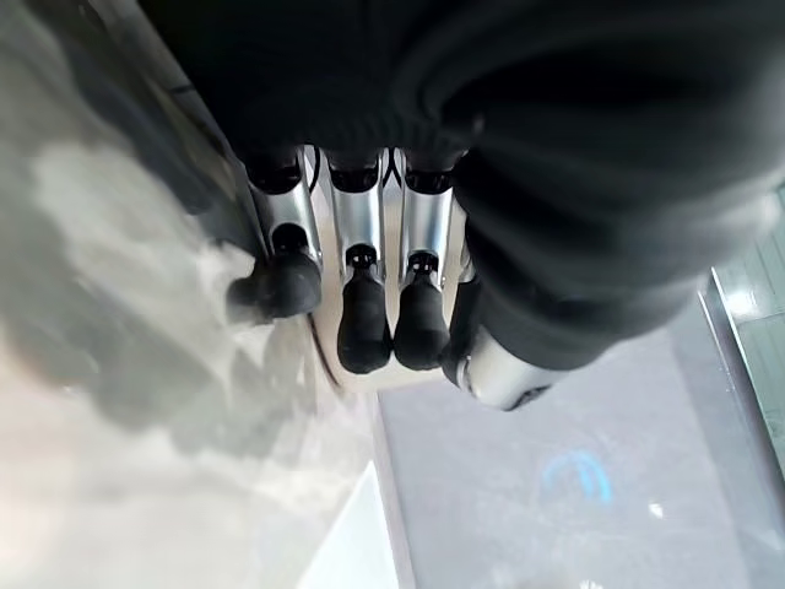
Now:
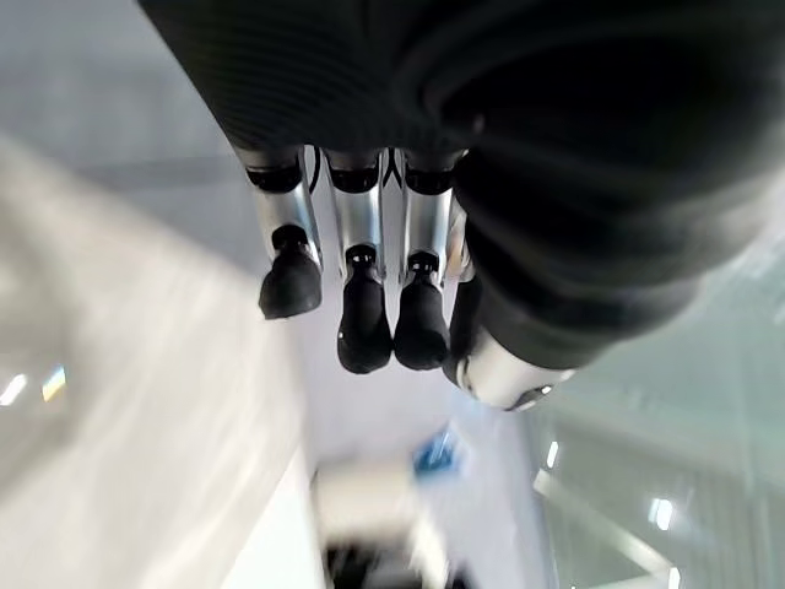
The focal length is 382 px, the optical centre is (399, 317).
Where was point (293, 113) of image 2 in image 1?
on the gripper
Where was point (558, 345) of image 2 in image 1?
on the gripper
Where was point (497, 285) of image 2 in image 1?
on the gripper
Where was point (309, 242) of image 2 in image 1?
on the gripper
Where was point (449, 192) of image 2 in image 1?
on the gripper
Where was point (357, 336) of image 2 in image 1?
on the gripper
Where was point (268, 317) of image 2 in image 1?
moved
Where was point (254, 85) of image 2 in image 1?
on the gripper
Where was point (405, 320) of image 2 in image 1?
on the gripper
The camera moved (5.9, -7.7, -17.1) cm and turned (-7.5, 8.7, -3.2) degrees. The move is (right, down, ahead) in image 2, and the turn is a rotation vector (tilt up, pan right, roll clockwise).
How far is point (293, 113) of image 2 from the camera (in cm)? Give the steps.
Same point in image 1: it moves with the camera, so can't triangulate
Estimated depth ≈ 7.5 cm
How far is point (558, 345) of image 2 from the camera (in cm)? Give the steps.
Same point in image 1: it moves with the camera, so can't triangulate
Estimated depth ≈ 8.6 cm
